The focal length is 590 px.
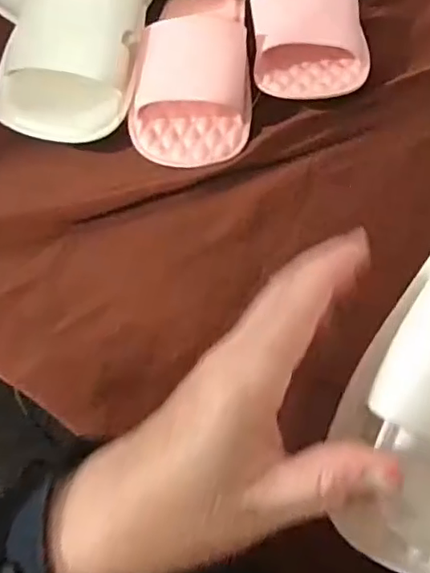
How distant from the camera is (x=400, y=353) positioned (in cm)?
25.0

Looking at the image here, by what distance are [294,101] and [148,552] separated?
0.333 metres

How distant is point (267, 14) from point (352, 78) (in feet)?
0.309

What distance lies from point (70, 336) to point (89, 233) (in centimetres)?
7.3

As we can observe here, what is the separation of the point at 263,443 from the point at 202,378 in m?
0.034

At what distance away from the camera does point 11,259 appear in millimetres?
440

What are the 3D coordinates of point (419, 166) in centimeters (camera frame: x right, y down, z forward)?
(16.4, -9.5, 44.4)

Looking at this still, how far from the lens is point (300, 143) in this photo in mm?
457

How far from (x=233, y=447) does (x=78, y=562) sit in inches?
2.80

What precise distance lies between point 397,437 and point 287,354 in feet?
0.187

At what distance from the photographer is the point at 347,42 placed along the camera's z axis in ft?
1.525

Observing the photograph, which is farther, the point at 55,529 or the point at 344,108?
the point at 344,108

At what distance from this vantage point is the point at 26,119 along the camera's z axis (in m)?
0.468

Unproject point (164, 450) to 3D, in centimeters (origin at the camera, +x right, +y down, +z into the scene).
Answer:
(-1.7, 5.8, 25.0)

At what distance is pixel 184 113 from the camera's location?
48.0 centimetres

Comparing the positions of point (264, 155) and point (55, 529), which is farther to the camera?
point (264, 155)

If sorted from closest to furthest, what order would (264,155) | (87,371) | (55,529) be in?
(55,529) < (87,371) < (264,155)

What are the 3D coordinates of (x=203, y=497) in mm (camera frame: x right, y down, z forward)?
(-2, 72, 240)

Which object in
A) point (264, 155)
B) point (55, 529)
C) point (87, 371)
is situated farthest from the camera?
point (264, 155)

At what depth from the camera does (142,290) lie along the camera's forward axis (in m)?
0.426

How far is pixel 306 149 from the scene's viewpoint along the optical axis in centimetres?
45.6

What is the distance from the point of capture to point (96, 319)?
42.3 centimetres
